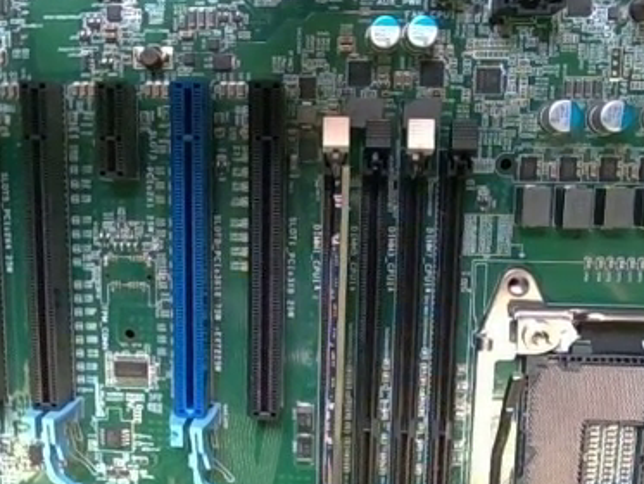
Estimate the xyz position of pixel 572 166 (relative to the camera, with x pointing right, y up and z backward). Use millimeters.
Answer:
(66, 20, -183)

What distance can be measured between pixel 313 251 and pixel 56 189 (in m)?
0.07

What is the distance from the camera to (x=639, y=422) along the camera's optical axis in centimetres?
18.9

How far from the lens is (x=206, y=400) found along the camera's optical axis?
0.19 meters

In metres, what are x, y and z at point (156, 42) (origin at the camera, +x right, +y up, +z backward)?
(-0.045, 0.054, -0.182)

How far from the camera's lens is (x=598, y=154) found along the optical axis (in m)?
0.18

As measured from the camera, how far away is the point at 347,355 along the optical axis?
7.41 inches

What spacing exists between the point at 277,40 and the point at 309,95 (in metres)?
0.02

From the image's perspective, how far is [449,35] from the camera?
181 mm

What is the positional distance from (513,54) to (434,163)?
0.04 meters

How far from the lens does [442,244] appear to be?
0.18 meters

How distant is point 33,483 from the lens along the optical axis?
19.7 centimetres

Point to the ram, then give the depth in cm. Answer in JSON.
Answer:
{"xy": [334, 337], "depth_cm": 18.8}

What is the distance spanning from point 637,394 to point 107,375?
14.8 centimetres

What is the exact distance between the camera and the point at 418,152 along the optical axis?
6.55 inches
